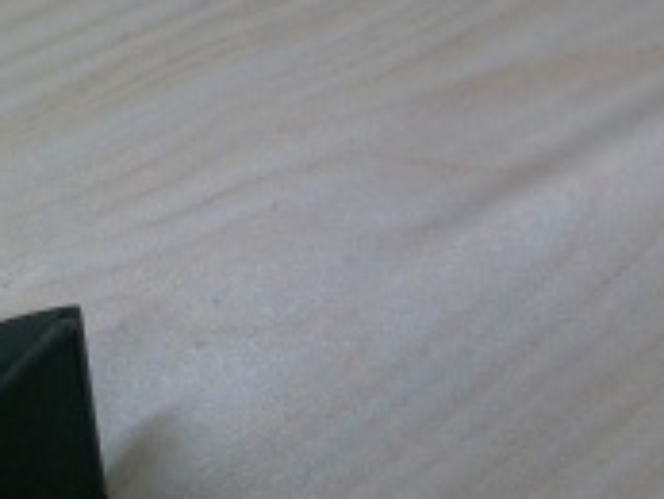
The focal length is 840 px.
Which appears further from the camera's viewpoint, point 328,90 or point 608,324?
point 328,90

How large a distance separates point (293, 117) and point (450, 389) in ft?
0.158

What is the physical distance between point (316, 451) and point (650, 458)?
0.134 feet

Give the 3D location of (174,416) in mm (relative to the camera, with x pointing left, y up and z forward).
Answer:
(19, -21, 106)

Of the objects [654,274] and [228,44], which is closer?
[654,274]

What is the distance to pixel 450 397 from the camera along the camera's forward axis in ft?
0.338

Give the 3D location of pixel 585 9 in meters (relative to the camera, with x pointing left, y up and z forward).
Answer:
(-0.040, 0.038, 0.131)

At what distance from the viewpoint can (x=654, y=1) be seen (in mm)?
130

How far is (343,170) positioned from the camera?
12.1 centimetres

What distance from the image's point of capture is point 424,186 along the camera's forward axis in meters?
0.118

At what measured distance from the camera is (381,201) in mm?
118

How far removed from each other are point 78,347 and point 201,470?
26 millimetres

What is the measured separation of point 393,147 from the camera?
12.2 centimetres

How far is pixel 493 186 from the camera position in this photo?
11.7cm

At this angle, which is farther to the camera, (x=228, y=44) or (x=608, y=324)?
(x=228, y=44)

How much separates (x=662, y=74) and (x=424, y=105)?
0.037m

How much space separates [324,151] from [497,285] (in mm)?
33

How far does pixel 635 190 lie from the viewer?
0.114 meters

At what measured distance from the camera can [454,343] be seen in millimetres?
107

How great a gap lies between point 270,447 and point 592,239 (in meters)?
0.051

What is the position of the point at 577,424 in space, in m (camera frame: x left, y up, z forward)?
(-0.030, -0.022, 0.099)
